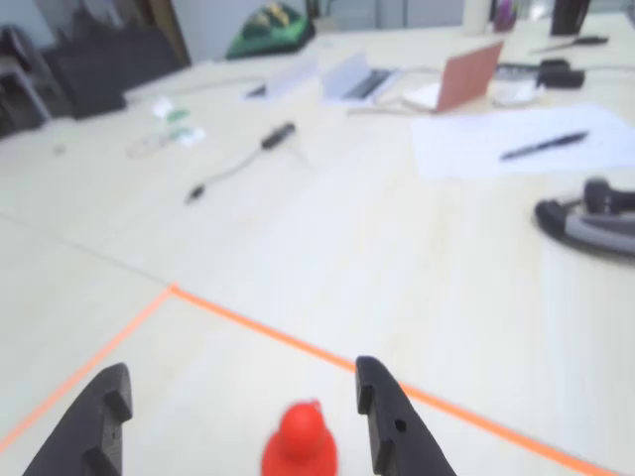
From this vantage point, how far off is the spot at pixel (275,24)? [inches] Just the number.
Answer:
45.0
